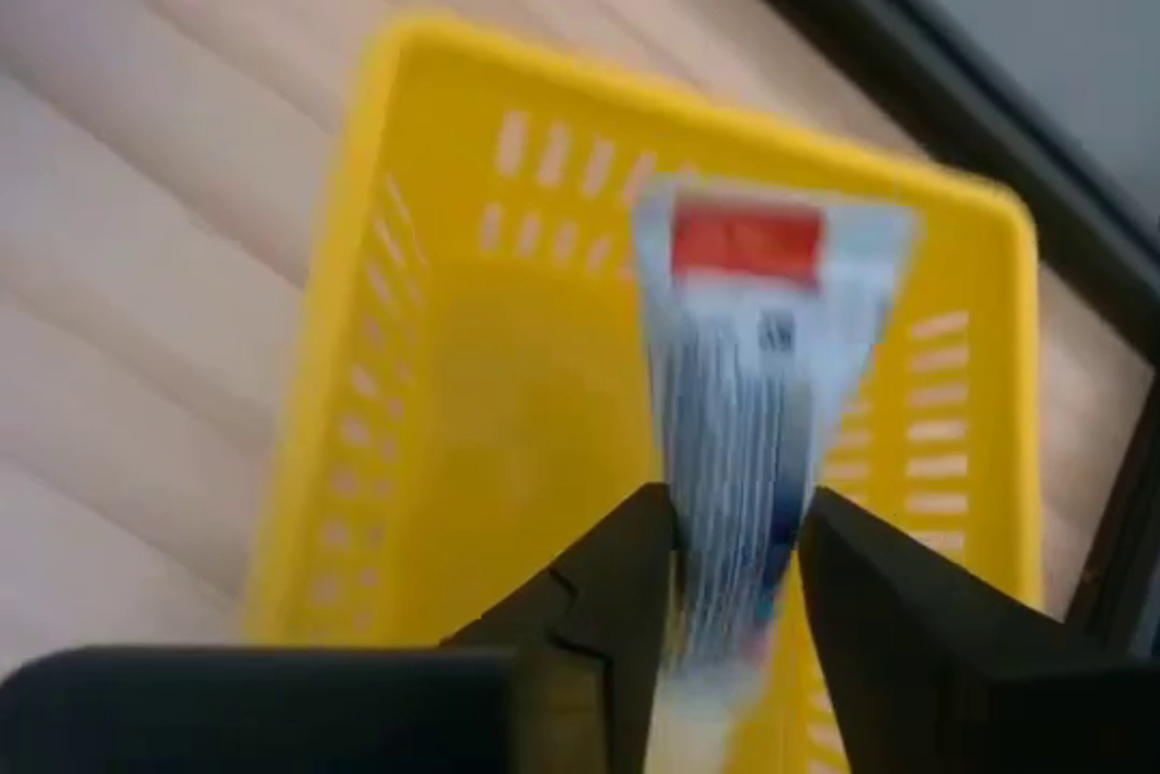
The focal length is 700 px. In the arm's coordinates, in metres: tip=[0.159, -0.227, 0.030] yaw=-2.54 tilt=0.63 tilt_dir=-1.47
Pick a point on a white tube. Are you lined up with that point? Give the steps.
White tube: pixel (737, 409)
Going straight down, the gripper lands at: (748, 507)
Error right in the picture ≈ -0.010 m
Error up in the picture ≈ 0.012 m
Picture right, in the arm's axes = (cos(yaw), sin(yaw)) = (cos(-2.54), sin(-2.54)) = (-0.824, -0.566)
Picture up, in the arm's axes = (-sin(yaw), cos(yaw)) = (0.566, -0.824)
Move = error right * picture right + error up * picture up = -0.010 * (-0.824, -0.566) + 0.012 * (0.566, -0.824) = (0.015, -0.004) m
Goal = tip + move = (0.159, -0.227) + (0.015, -0.004) = (0.174, -0.231) m
Length of the move = sqrt(0.015^2 + (-0.004)^2) = 0.016 m
Lined up (within 0.02 m)? 0.016 < 0.02, so yes
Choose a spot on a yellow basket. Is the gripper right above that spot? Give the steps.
Yellow basket: pixel (430, 431)
Going straight down, the gripper lands at: (748, 507)
Error right in the picture ≈ -0.048 m
Error up in the picture ≈ 0.015 m
Picture right, in the arm's axes = (cos(yaw), sin(yaw)) = (cos(-2.54), sin(-2.54)) = (-0.824, -0.566)
Picture up, in the arm's axes = (-sin(yaw), cos(yaw)) = (0.566, -0.824)
Move = error right * picture right + error up * picture up = -0.048 * (-0.824, -0.566) + 0.015 * (0.566, -0.824) = (0.048, 0.015) m
Goal = tip + move = (0.159, -0.227) + (0.048, 0.015) = (0.207, -0.212) m
Length of the move = sqrt(0.048^2 + 0.015^2) = 0.050 m
Lined up (within 0.02 m)? 0.050 >= 0.02, so no
